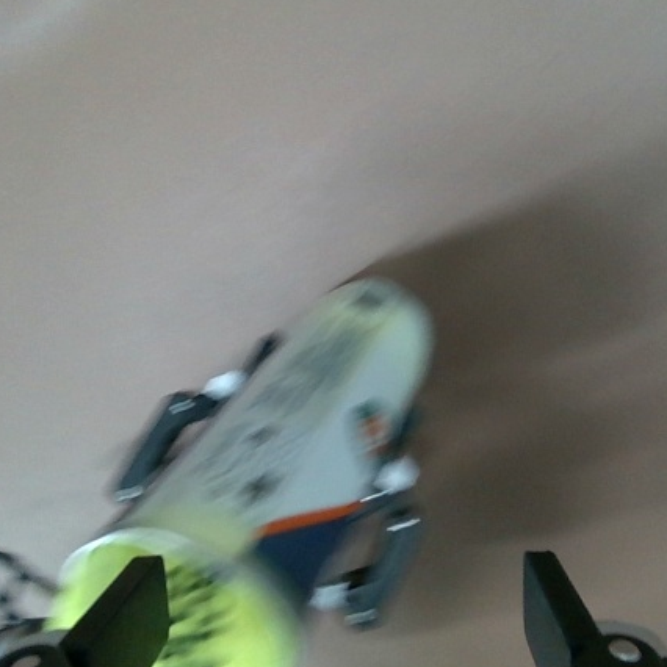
Input: Which way should the end effector shift to line up with the tube at (304, 418), left or right? Return JSON.
Output: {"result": "left"}
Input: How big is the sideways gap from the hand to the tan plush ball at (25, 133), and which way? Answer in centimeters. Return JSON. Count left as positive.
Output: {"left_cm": null}
